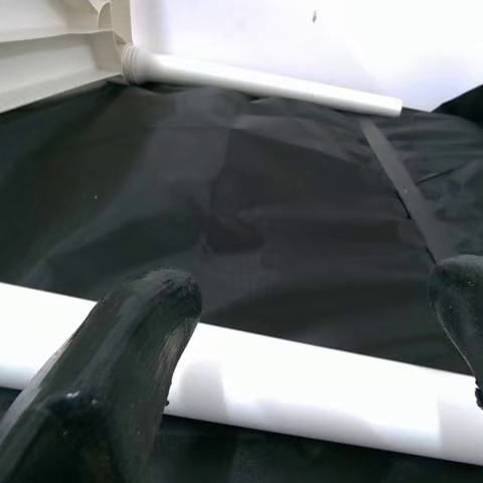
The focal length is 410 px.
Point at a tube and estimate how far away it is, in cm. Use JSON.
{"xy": [144, 65], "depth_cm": 55.6}
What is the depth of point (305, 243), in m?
0.253
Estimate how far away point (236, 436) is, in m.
0.144
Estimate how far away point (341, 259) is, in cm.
24.6
